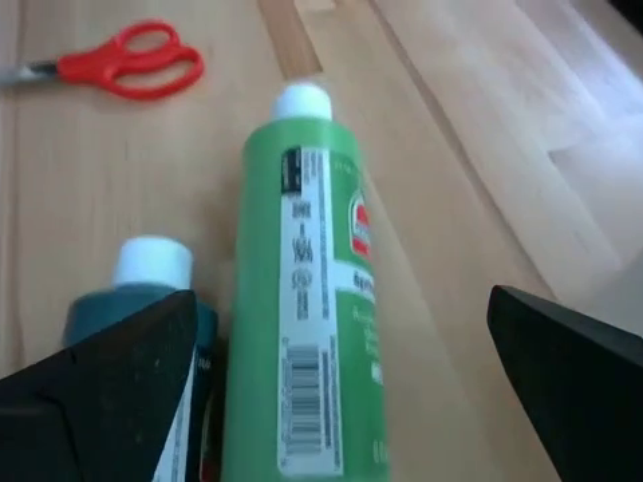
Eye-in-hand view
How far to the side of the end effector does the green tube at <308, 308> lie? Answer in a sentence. My estimate is 1.2 cm to the left.
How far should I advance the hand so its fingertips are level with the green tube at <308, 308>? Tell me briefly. 2.2 cm in the pointing direction.
